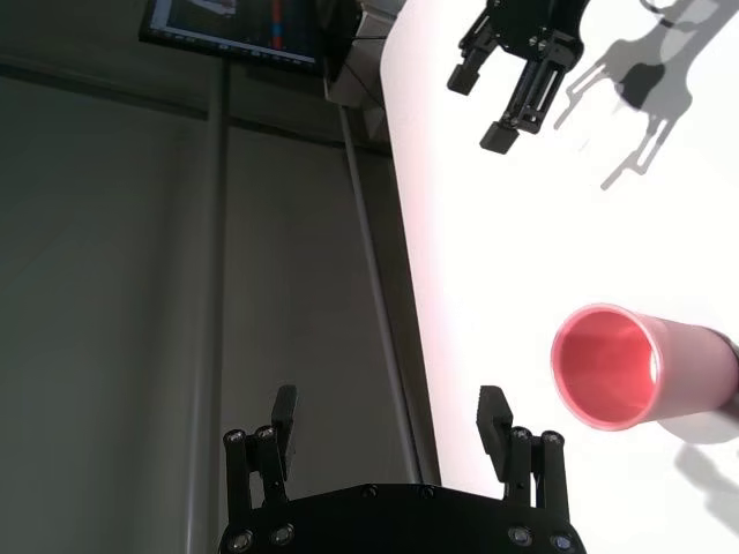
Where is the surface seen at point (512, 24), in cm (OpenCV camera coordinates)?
(9.0, -15.5, 27.7)

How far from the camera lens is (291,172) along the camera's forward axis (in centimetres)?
136.5

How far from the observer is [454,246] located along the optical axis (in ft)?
1.740

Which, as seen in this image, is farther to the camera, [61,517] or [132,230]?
[132,230]

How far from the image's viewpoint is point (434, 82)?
0.611 m

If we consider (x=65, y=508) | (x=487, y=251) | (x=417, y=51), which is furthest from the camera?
(x=65, y=508)

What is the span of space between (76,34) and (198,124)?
17.62 inches

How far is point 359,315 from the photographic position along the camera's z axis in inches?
46.39

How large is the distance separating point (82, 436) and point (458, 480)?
0.673 metres

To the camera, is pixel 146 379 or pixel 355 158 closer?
pixel 146 379

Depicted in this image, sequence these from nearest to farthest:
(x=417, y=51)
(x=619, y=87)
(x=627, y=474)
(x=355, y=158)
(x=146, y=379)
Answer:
(x=627, y=474) < (x=619, y=87) < (x=417, y=51) < (x=146, y=379) < (x=355, y=158)

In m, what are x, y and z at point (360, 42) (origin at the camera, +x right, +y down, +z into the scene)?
(-0.012, -0.582, 1.118)

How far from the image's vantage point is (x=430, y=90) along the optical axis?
2.029 ft

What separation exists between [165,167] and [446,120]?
2.907ft

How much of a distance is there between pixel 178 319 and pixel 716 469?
94.3 cm

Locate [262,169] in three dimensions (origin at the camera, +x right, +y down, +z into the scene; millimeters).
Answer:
(-301, -313, 1321)

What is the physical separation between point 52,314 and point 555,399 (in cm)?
91.9

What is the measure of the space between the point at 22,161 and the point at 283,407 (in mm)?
1187

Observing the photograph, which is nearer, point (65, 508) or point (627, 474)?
point (627, 474)

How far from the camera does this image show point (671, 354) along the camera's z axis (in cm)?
22.0

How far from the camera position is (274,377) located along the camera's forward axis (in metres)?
0.978

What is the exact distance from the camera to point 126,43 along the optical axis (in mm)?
1398

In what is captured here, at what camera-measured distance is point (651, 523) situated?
0.953 feet
